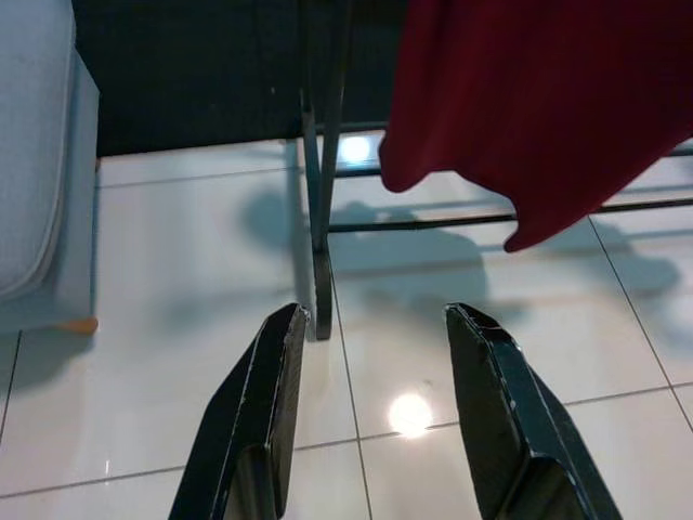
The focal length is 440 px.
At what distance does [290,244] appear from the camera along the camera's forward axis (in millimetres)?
821

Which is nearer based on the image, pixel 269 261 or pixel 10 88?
pixel 10 88

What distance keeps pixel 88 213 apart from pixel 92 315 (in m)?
0.187

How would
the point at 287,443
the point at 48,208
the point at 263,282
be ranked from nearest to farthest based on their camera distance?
1. the point at 287,443
2. the point at 48,208
3. the point at 263,282

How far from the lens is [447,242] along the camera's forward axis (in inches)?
33.66

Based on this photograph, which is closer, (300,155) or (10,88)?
(10,88)

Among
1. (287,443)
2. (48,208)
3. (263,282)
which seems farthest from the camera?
(263,282)

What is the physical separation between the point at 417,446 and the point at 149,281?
1.773ft

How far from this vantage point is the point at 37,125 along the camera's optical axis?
519mm

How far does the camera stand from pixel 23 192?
47.7cm

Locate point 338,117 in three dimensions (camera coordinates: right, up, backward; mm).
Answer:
(-9, 139, -443)

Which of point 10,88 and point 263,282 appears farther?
point 263,282

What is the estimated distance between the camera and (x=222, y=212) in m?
0.839

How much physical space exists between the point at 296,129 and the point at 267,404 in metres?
0.914

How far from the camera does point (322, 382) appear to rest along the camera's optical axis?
72.2 centimetres

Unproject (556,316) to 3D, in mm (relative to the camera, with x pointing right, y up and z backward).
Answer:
(395, -118, -815)

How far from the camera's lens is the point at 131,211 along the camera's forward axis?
831 mm

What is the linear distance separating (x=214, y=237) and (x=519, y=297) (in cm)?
58.8

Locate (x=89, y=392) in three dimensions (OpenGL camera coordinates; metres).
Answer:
(-0.412, -0.222, -0.689)

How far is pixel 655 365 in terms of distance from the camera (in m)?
0.780

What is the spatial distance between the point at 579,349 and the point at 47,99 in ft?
3.022

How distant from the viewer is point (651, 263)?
0.871 metres

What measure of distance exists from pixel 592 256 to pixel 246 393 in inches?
37.30
